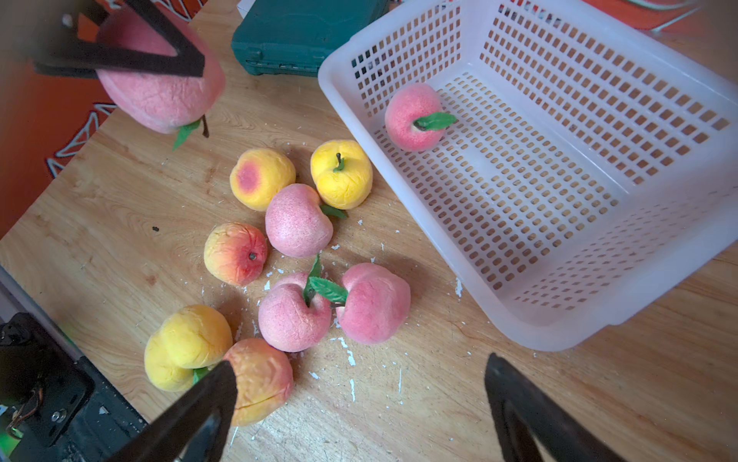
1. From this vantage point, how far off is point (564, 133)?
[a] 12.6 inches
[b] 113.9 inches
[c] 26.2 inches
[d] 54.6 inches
a
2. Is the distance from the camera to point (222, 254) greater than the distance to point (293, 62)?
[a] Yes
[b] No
b
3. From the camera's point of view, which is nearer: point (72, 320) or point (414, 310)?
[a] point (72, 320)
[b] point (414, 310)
b
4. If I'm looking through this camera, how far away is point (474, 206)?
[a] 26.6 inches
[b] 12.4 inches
b
